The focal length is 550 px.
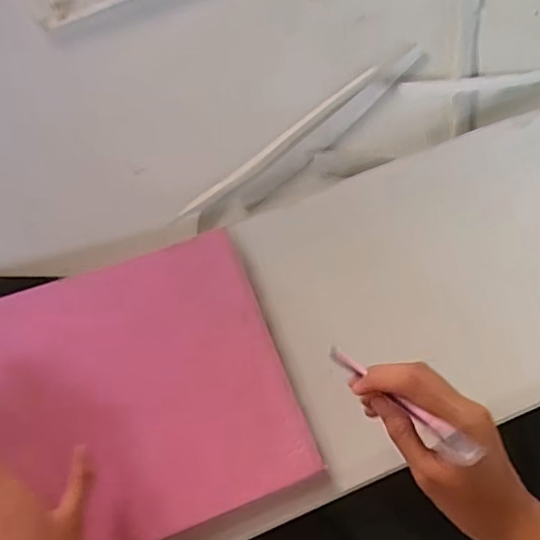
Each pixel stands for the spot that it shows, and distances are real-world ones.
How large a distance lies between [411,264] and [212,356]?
0.194 m

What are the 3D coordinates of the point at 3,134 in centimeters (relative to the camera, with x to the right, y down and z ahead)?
(-29.1, -14.8, 59.8)

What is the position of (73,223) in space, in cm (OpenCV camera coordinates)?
(-22.2, -5.2, 61.9)

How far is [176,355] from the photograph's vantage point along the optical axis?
0.425 m

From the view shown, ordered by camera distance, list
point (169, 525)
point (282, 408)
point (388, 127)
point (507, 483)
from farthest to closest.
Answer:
point (388, 127) > point (282, 408) > point (169, 525) > point (507, 483)

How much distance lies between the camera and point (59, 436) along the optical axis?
376mm

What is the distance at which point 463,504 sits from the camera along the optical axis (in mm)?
320

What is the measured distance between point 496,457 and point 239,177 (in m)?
0.333

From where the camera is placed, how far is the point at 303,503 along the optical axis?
1.307ft

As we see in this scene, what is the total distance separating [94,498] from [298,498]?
0.143 m

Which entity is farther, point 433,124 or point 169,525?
point 433,124

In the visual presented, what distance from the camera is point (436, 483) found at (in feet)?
1.065

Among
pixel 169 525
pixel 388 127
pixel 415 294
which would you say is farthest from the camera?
pixel 388 127

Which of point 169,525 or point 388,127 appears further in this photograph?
point 388,127

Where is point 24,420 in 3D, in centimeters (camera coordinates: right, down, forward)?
(-16.7, 10.3, 37.4)

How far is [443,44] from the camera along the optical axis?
59.4cm

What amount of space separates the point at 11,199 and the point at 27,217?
1.01 inches

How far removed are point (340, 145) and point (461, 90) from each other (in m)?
0.142

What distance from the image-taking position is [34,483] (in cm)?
35.2

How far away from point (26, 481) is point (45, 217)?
1.136 feet

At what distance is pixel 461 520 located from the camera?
32.2 centimetres

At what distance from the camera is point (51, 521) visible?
0.344m

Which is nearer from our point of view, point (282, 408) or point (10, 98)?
point (282, 408)
